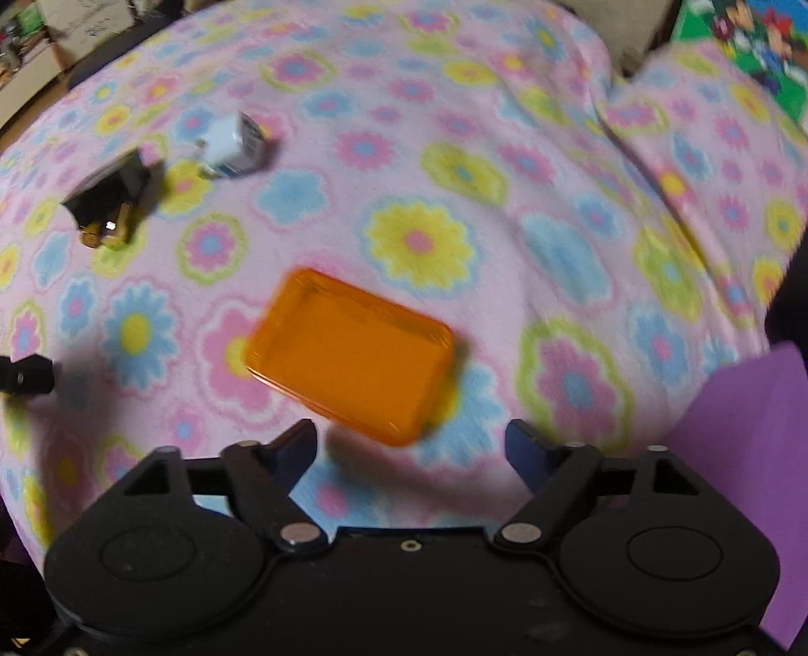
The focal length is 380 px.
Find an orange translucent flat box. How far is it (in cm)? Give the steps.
Location: (349, 353)
Edge pixels: (265, 314), (447, 399)
Size in the image = √((447 - 265)² + (399 - 314)²) = 201 px
Physical size ≈ 9.8 cm
Distance = focal length × physical size / size in the image = 380 × 9.8 / 201 = 18.5 cm
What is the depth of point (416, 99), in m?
0.26
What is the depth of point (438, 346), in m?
0.17
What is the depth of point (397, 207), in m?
0.21
